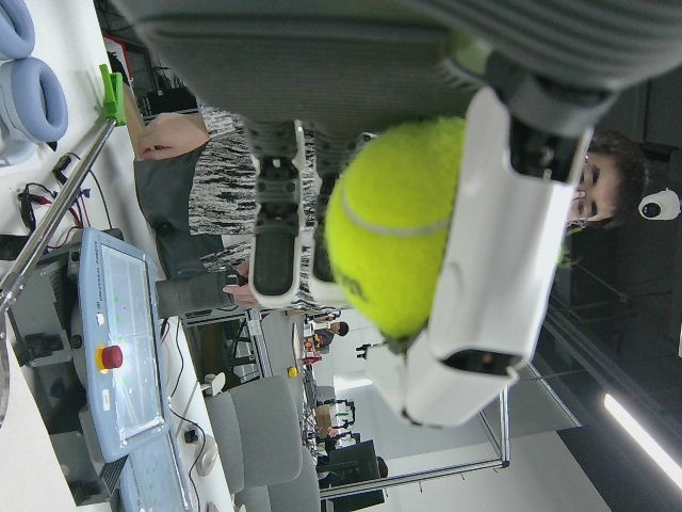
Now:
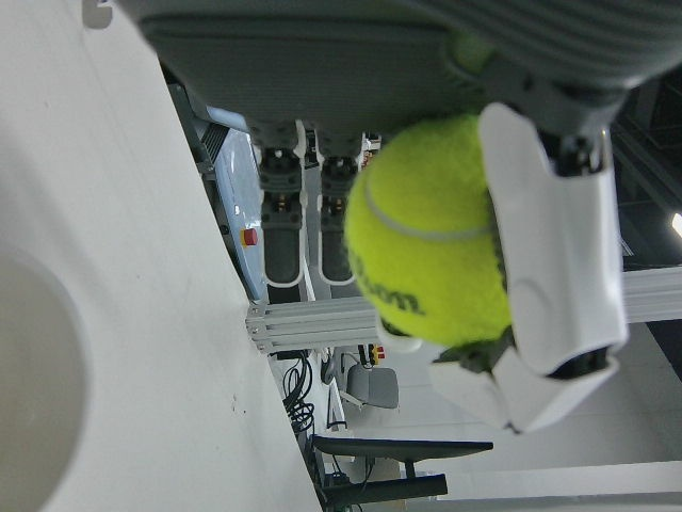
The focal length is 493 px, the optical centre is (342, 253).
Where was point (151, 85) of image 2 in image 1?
[39, 476]
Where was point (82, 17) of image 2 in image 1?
out of view
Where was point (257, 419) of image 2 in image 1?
out of view
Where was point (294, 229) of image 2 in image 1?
moved
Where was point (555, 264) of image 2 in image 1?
moved
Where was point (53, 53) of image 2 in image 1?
out of view
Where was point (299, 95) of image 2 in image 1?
on the gripper
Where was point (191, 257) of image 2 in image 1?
out of view
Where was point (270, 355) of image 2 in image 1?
out of view
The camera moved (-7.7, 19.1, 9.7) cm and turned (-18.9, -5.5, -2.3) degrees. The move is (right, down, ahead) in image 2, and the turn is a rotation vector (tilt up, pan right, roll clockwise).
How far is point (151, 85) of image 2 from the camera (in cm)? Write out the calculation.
Same point in image 1: (39, 476)
Lens distortion: small
With the camera's turn undone = (39, 476) rotated by (18.9, 5.5, 2.3) degrees = (117, 284)
Parallax in y = 284 - 85 = 199 px
Pixels from centre = 284 - 253 = 31 px
Depth = (focal length * move down - pixels from centre * move ahead) / parallax = (493 * 19.1 - 31 * 9.7) / 199 = (9416.3 - 300.7) / 199 = 9115.6 / 199 = 45.8 cm
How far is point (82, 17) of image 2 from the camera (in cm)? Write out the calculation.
Same point in image 1: out of view, so can't triangulate
Depth by eye ≈ 36.0 cm
